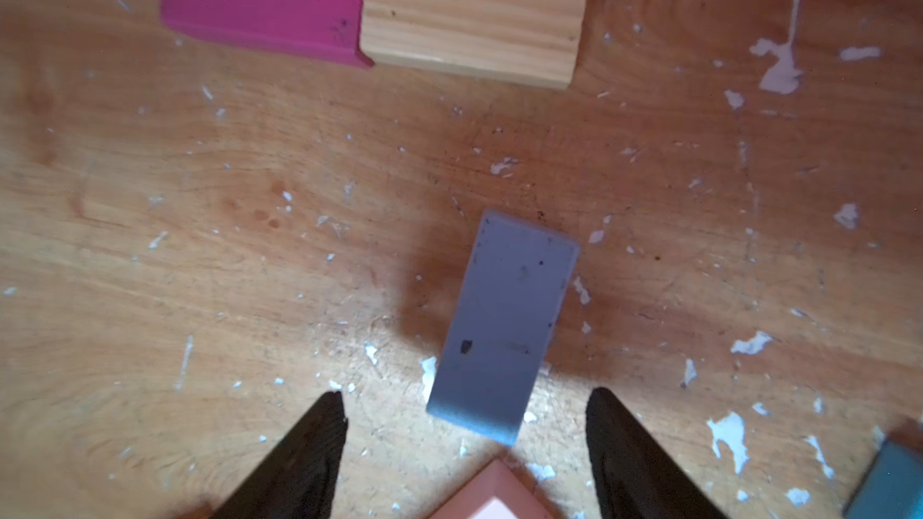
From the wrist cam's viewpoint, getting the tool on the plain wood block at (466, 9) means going up.
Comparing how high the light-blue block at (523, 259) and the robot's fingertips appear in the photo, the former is higher.
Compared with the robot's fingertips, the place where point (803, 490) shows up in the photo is lower.
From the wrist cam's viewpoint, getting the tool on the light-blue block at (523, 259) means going up.
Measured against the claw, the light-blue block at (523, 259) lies right.
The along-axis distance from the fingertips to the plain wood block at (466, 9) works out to 46 millimetres.
